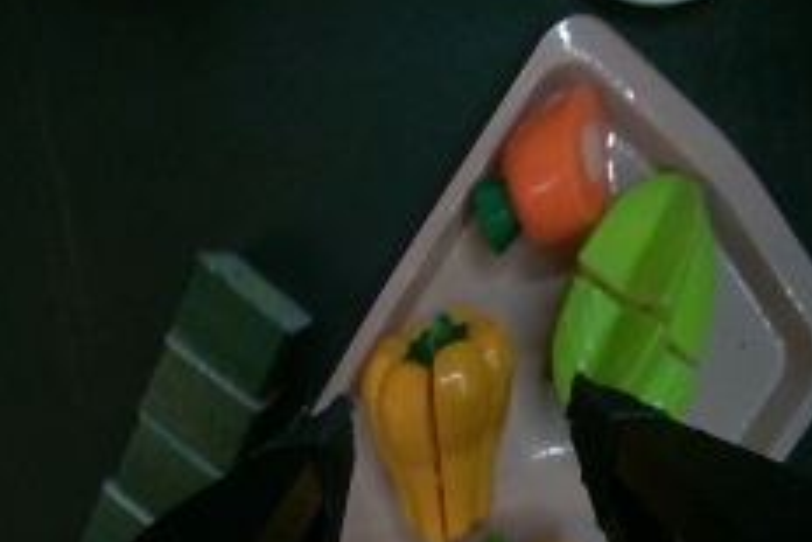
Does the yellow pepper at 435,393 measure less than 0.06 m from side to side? Yep.
